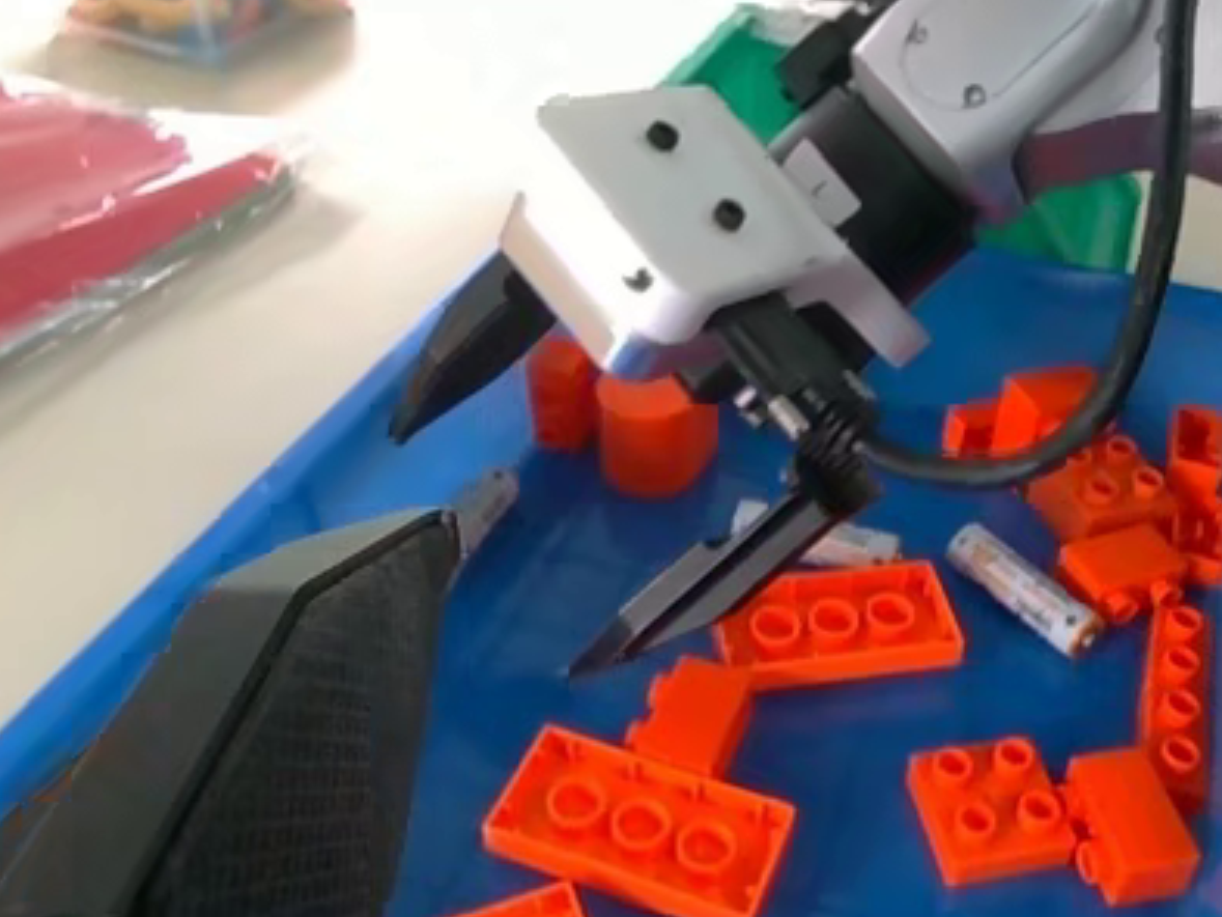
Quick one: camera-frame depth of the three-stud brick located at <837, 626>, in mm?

~305 mm

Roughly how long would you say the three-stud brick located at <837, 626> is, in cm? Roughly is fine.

~6 cm

